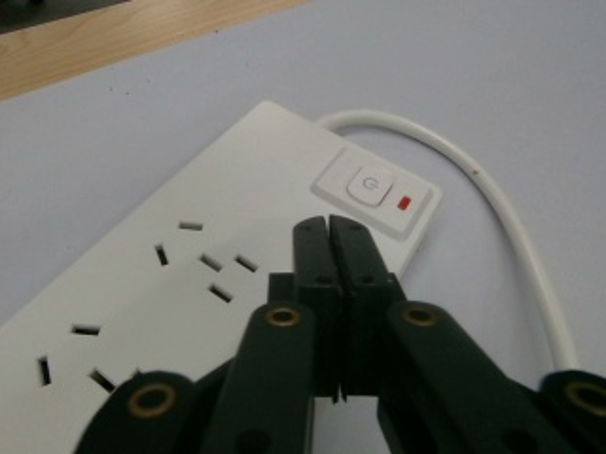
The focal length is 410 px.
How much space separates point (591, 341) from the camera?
6.11 inches

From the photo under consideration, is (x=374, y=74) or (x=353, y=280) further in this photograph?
(x=374, y=74)

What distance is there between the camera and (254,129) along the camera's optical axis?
164 millimetres

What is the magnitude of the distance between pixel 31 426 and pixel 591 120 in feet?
0.934

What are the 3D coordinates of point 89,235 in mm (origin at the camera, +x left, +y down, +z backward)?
(83, 3, -157)

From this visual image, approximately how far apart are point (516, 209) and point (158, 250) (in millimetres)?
155

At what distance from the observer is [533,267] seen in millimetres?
164

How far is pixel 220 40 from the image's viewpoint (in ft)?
0.781

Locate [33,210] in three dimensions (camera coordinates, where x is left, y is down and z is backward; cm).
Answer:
(10.9, -0.6, -16.0)

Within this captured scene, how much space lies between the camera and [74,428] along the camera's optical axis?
0.098 metres

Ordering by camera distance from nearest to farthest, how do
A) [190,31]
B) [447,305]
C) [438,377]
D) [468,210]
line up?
[438,377]
[447,305]
[468,210]
[190,31]

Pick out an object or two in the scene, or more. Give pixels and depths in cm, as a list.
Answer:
- white power strip (165,284): 12.2 cm

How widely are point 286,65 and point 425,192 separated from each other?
0.123 m

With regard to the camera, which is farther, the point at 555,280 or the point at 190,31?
the point at 190,31

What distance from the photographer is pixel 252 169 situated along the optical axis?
152 millimetres

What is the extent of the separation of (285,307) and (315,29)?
0.227 meters

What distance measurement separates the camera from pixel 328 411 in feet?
0.419

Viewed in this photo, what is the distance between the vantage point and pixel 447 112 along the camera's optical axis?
0.223 metres
